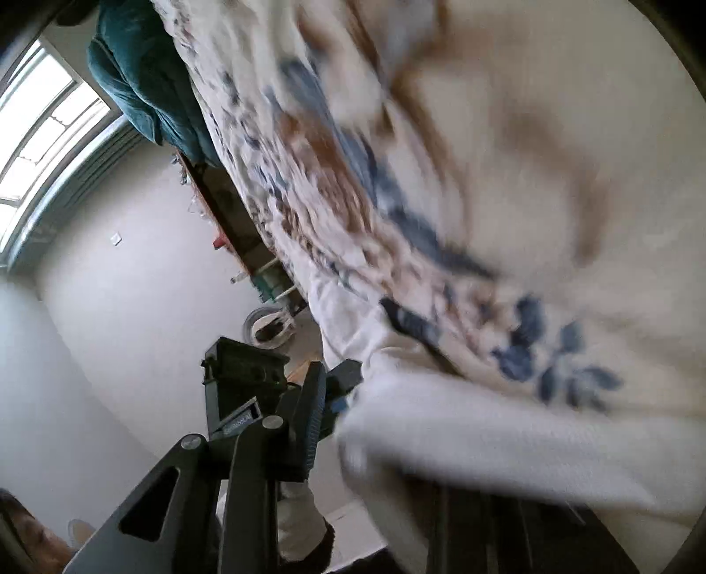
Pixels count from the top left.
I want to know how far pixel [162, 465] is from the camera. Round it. Roughly 6 cm.
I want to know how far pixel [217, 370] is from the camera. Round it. Roughly 19 cm.
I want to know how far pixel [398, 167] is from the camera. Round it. Roughly 8 cm.
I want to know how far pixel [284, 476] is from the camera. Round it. Roughly 7 cm.
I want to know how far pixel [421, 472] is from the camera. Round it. Roughly 8 cm.
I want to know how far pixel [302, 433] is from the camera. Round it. Roughly 8 cm.
